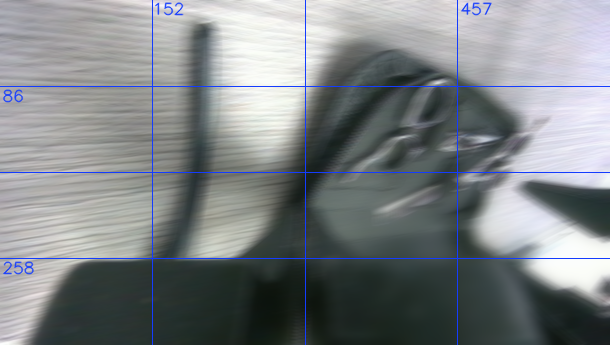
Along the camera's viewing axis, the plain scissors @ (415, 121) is 0.163 m out.
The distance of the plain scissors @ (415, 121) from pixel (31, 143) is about 0.158 m.
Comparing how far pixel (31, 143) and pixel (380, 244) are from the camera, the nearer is pixel (31, 143).
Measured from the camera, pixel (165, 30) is 0.095 m away.
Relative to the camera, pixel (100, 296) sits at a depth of 0.032 m.
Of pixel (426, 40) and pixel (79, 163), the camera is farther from pixel (426, 40).
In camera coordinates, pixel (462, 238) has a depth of 0.273 m.
